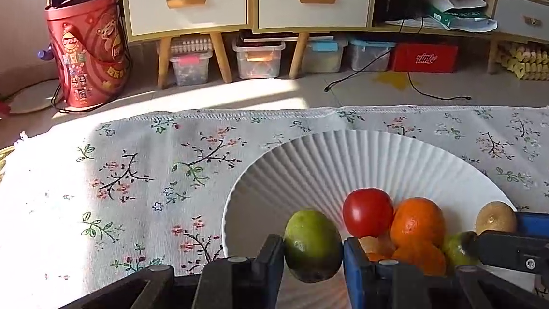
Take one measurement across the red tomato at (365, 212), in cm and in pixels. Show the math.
Real size: about 3.5 cm
Edge pixels: (342, 214), (393, 211)
Size in pixels = sqrt((393 - 342)^2 + (214 - 211)^2) = 51 px
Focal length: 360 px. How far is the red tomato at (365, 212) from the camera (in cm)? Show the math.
Depth = focal length * real size / size in pixels = 360 * 3.5 / 51 = 24.7 cm
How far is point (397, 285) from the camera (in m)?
0.088
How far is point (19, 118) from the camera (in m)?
0.949
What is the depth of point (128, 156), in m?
0.302
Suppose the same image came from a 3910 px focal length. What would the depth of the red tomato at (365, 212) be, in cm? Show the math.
Depth = focal length * real size / size in pixels = 3910 * 3.5 / 51 = 268.3 cm
